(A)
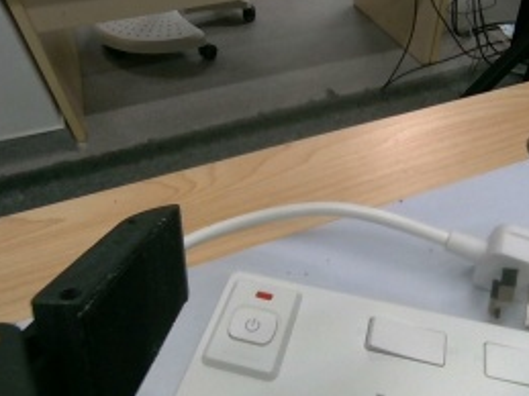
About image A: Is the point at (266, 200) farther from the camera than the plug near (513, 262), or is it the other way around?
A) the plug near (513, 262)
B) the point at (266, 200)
B)
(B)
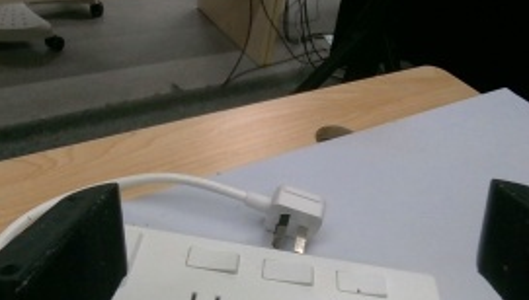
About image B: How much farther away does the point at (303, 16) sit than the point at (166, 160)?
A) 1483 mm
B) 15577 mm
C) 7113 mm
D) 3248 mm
A)
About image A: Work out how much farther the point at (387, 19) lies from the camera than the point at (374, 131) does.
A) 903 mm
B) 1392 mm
B)
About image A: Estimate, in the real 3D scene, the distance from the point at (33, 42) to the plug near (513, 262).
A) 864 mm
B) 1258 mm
B)
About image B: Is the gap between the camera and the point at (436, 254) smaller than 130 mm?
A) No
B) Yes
A)
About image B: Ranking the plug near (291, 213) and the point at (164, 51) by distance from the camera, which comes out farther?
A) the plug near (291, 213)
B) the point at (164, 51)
B)
